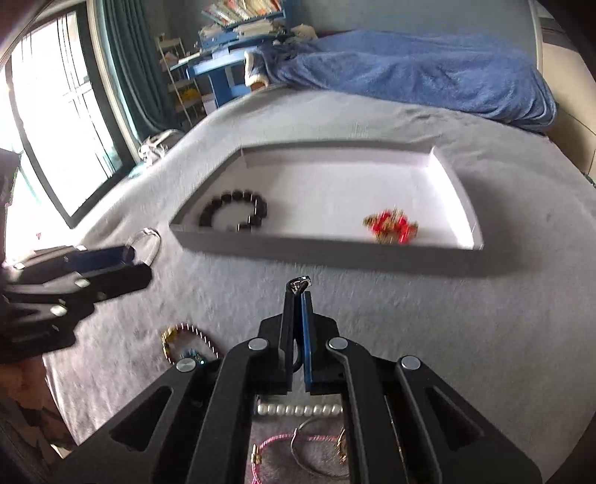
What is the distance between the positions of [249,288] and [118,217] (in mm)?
309

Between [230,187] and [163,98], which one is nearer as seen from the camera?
[230,187]

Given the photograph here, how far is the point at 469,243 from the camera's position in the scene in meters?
0.155

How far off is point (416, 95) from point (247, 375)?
37.16 inches

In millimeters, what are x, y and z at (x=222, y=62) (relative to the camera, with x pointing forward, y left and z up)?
(1111, 483, 1206)

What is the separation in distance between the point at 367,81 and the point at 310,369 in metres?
0.955

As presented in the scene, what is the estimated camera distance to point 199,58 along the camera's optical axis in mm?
1104

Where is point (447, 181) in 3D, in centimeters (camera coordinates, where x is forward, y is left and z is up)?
(21.4, -17.5, 7.2)

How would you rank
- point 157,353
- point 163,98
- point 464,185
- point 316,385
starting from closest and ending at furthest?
1. point 316,385
2. point 157,353
3. point 464,185
4. point 163,98

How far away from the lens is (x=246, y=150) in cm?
33.1

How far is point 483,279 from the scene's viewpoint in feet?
0.495

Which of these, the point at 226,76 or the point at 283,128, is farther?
the point at 226,76

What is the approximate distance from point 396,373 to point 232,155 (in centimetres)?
33.2

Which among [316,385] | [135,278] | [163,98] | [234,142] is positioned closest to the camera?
[316,385]

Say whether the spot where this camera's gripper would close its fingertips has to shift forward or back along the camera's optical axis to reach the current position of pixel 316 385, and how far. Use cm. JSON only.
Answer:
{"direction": "back", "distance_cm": 6.6}

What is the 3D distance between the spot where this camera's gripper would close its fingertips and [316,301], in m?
0.045

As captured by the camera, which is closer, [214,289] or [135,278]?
[135,278]

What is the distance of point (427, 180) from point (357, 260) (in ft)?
0.569

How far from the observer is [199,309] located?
0.592 ft

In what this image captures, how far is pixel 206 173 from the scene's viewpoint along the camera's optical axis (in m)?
0.363

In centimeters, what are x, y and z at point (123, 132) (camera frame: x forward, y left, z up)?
(138.2, 147.7, 95.9)

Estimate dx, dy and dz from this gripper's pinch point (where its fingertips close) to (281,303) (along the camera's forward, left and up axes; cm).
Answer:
(4.5, 1.2, -0.9)

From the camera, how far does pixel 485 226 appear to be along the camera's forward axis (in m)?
0.190

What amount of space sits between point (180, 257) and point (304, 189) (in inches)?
6.54

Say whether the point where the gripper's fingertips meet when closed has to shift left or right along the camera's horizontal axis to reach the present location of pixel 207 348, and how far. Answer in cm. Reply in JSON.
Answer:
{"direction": "left", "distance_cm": 6.8}

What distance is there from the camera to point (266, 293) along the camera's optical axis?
0.183 meters

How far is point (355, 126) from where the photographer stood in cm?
42.6
